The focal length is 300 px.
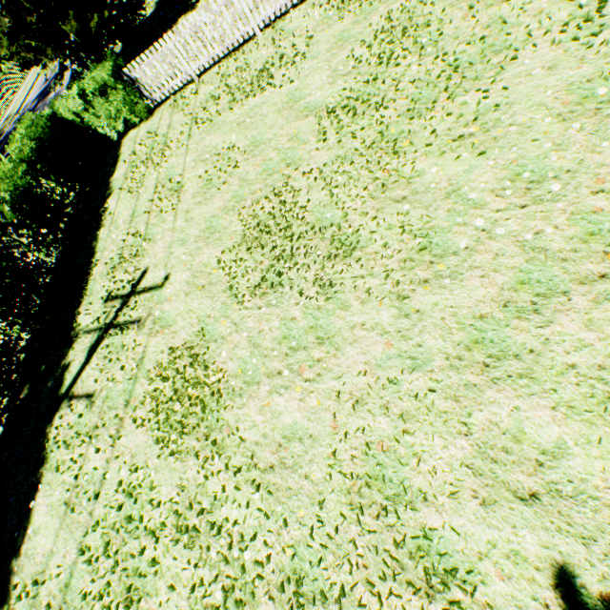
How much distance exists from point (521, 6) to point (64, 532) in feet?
38.7

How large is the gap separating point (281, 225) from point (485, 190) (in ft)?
10.9

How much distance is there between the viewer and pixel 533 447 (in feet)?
9.74

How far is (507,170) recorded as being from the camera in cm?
421

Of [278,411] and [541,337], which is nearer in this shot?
[541,337]

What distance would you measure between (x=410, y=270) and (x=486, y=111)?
2921 mm

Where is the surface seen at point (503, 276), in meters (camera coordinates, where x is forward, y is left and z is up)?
(3.70, -2.41, 0.34)

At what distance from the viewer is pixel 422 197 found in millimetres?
4641

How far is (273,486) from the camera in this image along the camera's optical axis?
392cm

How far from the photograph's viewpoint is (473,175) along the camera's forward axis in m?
4.41

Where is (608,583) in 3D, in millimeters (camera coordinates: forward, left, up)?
(2449, -2438, -2239)

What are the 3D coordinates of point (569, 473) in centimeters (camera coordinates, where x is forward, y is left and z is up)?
(279, -242, -154)

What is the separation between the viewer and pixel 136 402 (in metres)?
5.59

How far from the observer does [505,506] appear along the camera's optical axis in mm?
2891

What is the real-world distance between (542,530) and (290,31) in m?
11.9

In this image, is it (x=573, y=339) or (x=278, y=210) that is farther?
(x=278, y=210)

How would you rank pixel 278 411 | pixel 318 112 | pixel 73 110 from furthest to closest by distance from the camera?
pixel 73 110 → pixel 318 112 → pixel 278 411

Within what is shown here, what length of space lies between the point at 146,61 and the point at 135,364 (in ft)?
32.1

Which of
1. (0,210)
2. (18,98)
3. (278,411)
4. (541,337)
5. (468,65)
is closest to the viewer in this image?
(541,337)

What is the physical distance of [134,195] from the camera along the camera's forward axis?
903cm

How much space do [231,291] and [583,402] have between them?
5015 mm

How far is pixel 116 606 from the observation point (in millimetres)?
4156

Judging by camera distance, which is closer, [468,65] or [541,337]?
[541,337]
